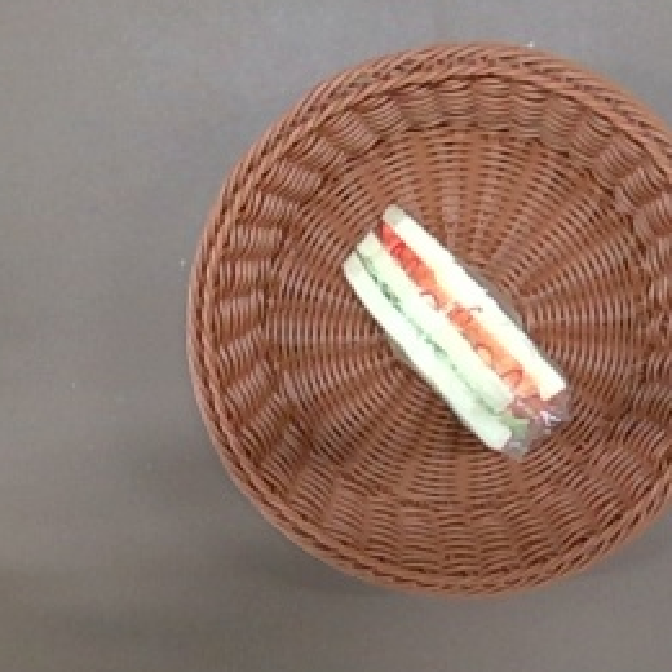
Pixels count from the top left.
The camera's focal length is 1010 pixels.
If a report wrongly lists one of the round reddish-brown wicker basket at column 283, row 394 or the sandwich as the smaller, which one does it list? the round reddish-brown wicker basket
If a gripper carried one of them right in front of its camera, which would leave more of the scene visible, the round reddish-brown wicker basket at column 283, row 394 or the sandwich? the sandwich
